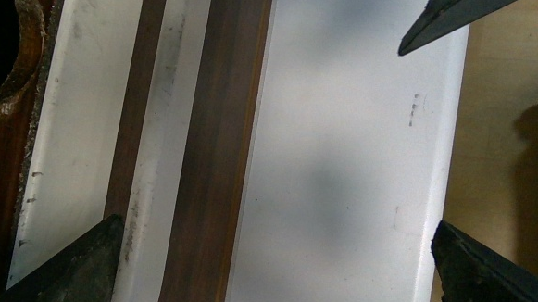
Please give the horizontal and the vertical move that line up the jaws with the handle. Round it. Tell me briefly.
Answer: That's 3 cm left and 3 cm up.
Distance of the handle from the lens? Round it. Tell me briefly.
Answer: Around 9 cm.
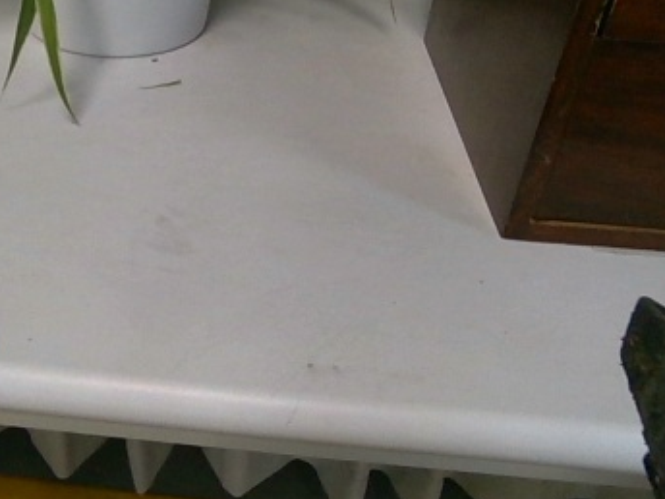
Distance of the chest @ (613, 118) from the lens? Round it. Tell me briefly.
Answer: Around 36 cm.
